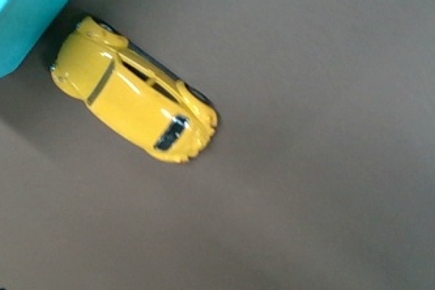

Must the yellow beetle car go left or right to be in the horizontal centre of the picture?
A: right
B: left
A
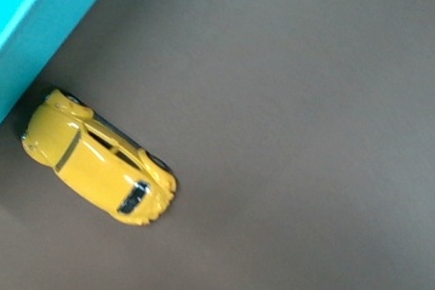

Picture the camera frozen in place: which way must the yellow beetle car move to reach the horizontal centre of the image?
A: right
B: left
A
